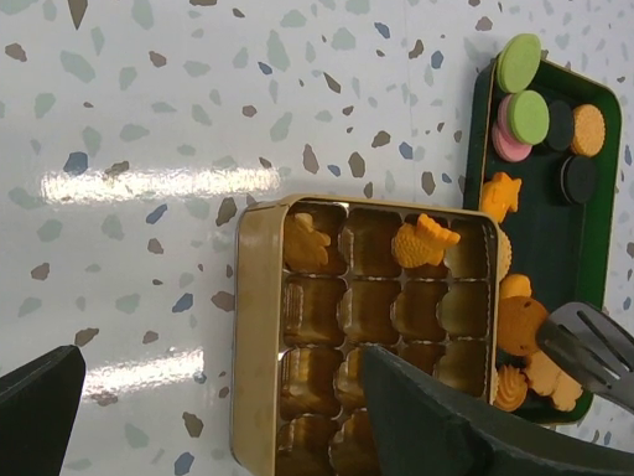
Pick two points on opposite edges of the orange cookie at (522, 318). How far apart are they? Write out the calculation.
Actual size ≈ 4.9 cm
Endpoints: (520, 355), (524, 297)
Apparent size = √((524 - 520)² + (355 - 297)²) = 58 px
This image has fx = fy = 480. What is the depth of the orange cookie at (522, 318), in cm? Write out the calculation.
Depth = focal length · actual size / apparent size = 480 · 4.9 / 58 = 40.6 cm
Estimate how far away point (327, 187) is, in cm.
34.6
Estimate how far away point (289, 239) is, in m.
0.298
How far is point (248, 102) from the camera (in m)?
0.317
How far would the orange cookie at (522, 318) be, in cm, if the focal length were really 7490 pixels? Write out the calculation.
Depth = focal length · actual size / apparent size = 7490 · 4.9 / 58 = 632.8 cm
